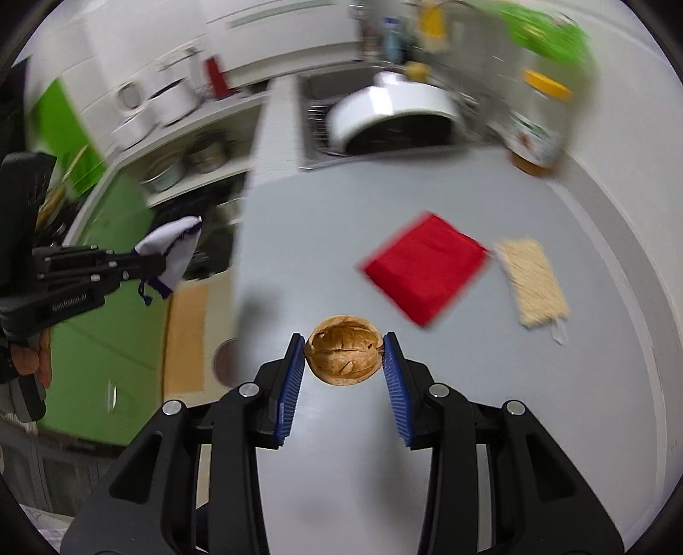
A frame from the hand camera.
From the viewpoint of this photo, the brown walnut shell at pixel (x=344, y=355) is 12 cm away.
The depth of the honey jar at pixel (x=540, y=128) is 26 cm.
Subtracting the depth of the spot at pixel (x=331, y=321) from that of the loofah scrubber at pixel (x=534, y=282) gives 10 cm.
Seen from the camera, the spot at pixel (x=217, y=263) lies further off than the red cloth at pixel (x=423, y=271) by about 107 cm.
Relative to the camera, the spot at pixel (x=126, y=179) is deeper than the spot at pixel (x=551, y=260) by 71 cm.
Between the grey counter at pixel (x=342, y=448) and the white pot lid at pixel (x=393, y=107), the one that lies farther from the camera is the white pot lid.
The spot at pixel (x=194, y=207) sits 117 cm from the camera.
Taking depth into account, the honey jar at pixel (x=540, y=128) and the grey counter at pixel (x=342, y=448) are 48 cm apart.
